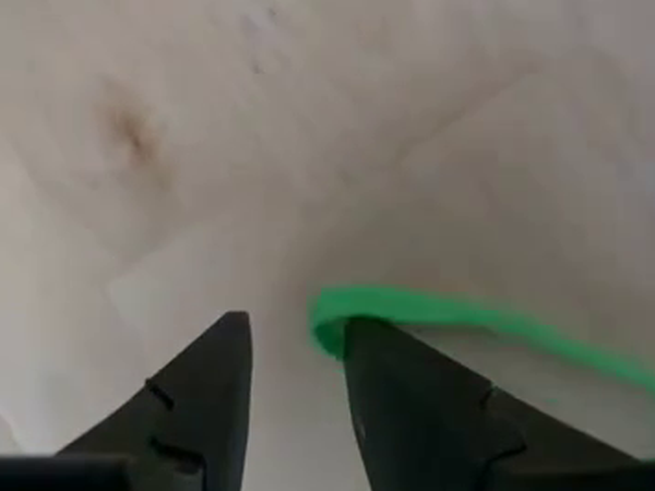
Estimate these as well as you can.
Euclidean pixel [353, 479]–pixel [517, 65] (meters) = 0.082
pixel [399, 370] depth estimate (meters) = 0.083
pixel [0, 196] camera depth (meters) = 0.127
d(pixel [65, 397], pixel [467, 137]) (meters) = 0.105
